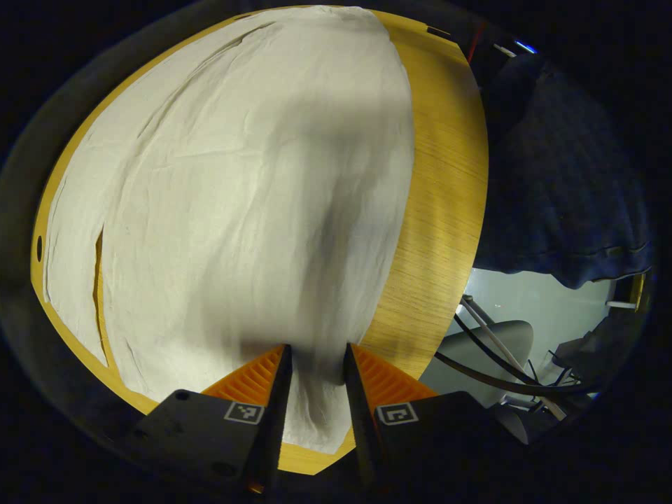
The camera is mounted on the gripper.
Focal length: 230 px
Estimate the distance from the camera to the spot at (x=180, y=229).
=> 4.8 inches
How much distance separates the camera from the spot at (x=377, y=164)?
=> 5.2 inches
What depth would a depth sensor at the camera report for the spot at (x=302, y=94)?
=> 5.2 inches
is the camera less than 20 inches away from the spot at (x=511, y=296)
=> no
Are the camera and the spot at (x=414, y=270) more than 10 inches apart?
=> no
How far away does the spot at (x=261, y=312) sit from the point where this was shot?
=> 4.9 inches
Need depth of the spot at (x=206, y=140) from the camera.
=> 4.9 inches
